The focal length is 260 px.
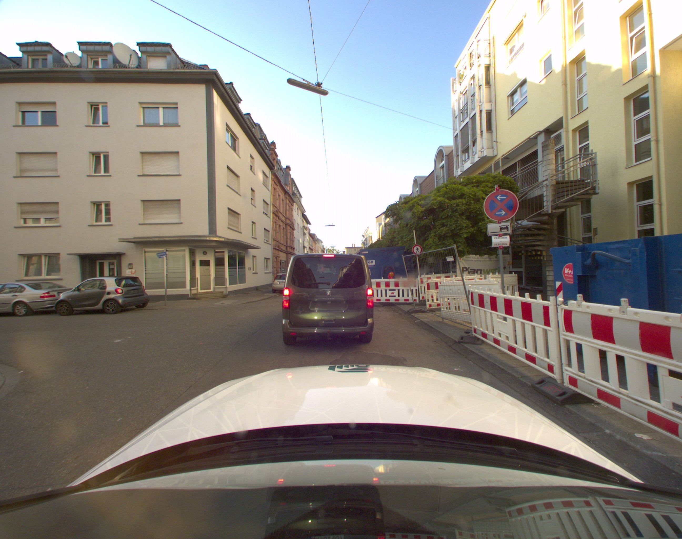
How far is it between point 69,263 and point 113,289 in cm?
685

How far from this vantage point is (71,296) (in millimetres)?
10451

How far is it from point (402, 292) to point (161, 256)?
38.8ft

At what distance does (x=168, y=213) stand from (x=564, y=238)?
20667 mm

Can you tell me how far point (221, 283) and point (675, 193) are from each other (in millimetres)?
19834

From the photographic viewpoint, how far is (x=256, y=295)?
16.7 metres

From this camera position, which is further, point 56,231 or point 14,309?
point 56,231

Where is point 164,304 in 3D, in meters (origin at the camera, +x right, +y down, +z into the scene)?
(-9.24, 1.84, 13.03)

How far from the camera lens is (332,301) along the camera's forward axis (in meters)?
4.92

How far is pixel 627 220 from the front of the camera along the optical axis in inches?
342

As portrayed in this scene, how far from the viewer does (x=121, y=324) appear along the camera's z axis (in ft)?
26.4

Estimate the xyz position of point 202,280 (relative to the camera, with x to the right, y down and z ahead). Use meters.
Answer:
(-8.72, 0.78, 15.55)

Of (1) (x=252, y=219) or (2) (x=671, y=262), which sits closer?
(2) (x=671, y=262)

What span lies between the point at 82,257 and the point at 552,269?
67.3 feet

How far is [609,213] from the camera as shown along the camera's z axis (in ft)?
30.2

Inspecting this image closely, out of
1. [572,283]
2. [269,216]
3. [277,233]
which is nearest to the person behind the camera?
[572,283]

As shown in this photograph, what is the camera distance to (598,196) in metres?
9.58

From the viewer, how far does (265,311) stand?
31.9 feet

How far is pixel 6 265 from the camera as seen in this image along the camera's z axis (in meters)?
14.0

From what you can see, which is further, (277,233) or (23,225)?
(277,233)

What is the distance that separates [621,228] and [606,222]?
1.86 ft

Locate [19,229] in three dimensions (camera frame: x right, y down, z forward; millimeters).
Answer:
(-17992, -2100, 14049)

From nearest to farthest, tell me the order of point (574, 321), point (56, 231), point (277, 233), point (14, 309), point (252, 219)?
1. point (574, 321)
2. point (14, 309)
3. point (56, 231)
4. point (252, 219)
5. point (277, 233)
